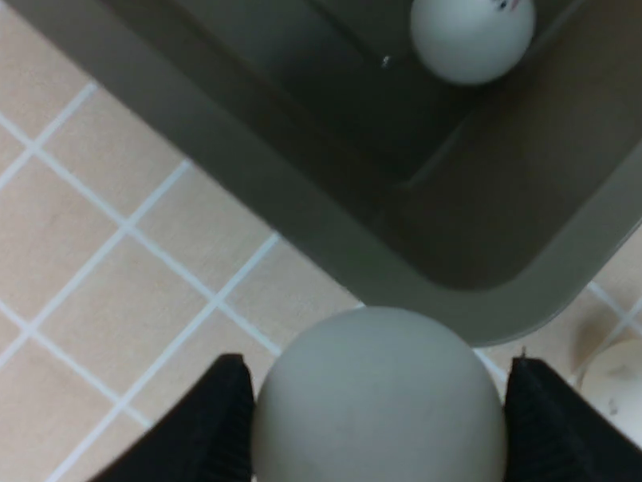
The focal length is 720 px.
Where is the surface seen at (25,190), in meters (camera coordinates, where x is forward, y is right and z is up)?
(0.243, -0.097, 0.017)

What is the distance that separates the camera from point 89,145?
0.24m

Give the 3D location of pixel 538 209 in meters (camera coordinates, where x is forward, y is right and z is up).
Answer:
(0.182, 0.056, 0.008)

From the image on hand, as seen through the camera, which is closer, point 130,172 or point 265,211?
point 265,211

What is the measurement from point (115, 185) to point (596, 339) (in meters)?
0.18

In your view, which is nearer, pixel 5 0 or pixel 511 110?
pixel 5 0

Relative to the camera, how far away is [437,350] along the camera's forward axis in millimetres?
108

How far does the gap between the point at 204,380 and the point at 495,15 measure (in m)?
0.17

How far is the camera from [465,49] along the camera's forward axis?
9.08 inches

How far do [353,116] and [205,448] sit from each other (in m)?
0.17

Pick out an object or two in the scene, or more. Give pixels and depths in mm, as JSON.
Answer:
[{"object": "olive-green box", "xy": [488, 310], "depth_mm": 169}, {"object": "white table tennis ball", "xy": [378, 415], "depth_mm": 100}]

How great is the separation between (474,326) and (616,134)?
0.06 meters

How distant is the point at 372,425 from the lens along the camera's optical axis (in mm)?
100

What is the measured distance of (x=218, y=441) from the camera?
9.6cm

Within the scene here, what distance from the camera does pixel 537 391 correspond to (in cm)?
10.0

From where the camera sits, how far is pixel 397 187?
250mm

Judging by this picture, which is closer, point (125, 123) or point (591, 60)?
point (591, 60)

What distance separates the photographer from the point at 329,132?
0.25m
